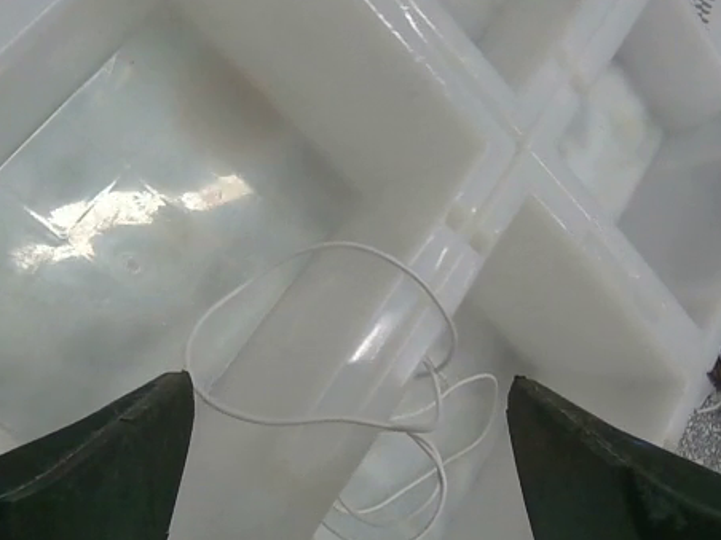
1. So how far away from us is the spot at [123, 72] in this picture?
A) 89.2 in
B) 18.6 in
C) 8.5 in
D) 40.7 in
C
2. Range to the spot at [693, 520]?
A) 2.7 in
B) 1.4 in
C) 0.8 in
A
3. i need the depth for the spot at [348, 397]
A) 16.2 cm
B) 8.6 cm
A
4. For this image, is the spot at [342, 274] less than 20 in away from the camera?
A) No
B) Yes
B
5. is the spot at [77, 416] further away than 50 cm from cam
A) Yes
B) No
B
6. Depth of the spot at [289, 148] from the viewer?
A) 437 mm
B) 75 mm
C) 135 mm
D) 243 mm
D
